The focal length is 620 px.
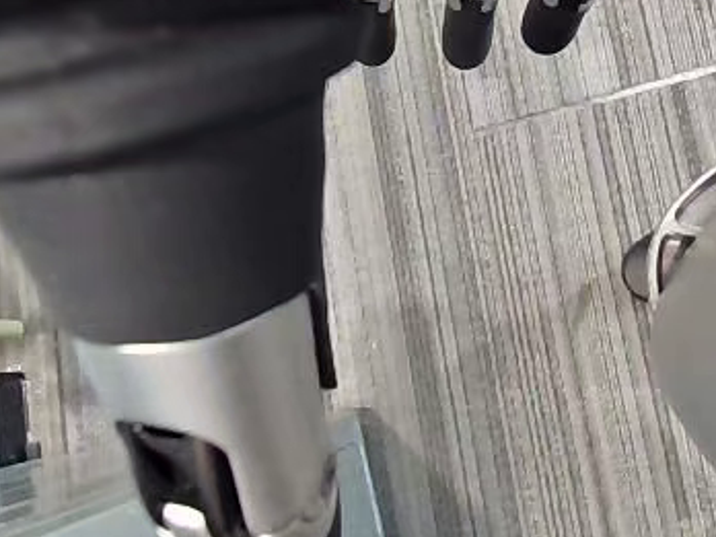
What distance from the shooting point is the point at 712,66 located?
0.55 metres

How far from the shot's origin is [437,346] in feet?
2.13

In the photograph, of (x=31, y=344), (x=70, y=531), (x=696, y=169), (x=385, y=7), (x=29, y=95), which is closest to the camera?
(x=29, y=95)

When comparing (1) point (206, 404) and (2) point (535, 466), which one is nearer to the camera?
(1) point (206, 404)

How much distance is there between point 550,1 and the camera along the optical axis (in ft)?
0.50

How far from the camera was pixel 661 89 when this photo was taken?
1.865 ft

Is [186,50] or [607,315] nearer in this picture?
[186,50]

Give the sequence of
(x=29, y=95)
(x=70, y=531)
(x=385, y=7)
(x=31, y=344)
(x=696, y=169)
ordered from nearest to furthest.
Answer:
(x=29, y=95) → (x=385, y=7) → (x=70, y=531) → (x=696, y=169) → (x=31, y=344)

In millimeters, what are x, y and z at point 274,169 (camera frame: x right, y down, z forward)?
(-8, -10, 60)

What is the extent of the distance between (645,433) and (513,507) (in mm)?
142

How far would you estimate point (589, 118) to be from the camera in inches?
23.34

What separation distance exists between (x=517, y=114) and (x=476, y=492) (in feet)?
1.24

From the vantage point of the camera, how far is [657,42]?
0.57m

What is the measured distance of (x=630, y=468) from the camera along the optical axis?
0.57 metres

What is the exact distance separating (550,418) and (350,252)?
0.27 m

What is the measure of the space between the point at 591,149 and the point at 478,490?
1.148 ft

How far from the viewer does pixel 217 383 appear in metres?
0.07

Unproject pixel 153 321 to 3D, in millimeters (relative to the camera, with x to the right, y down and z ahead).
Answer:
(-20, 5, 62)

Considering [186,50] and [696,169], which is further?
[696,169]

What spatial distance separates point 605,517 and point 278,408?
0.59 m

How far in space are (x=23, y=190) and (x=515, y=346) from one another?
59.5 centimetres

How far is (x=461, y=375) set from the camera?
2.094 feet

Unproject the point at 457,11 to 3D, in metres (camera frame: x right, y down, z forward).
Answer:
(0.030, -0.077, 0.181)
